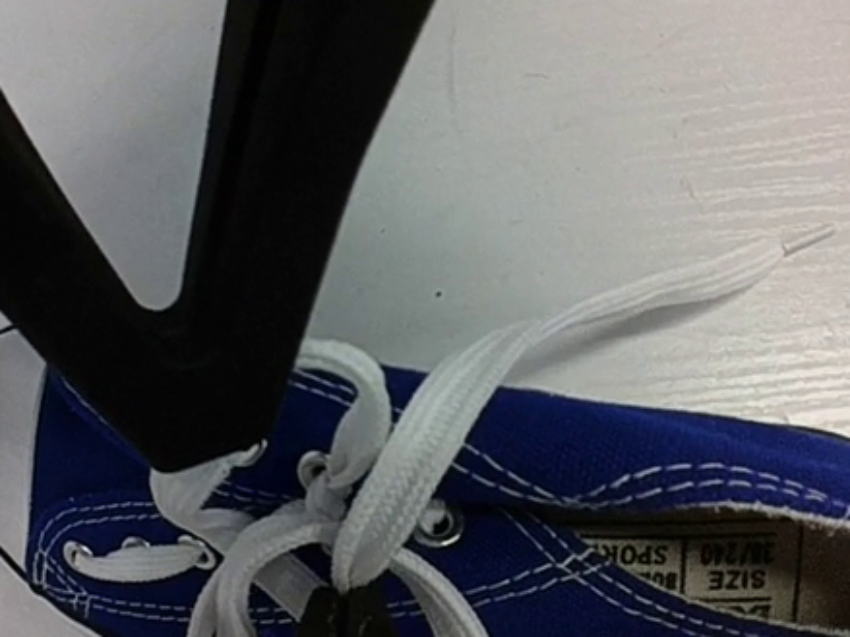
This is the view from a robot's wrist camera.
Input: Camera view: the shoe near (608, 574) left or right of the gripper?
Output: It's right for the shoe near (608, 574).
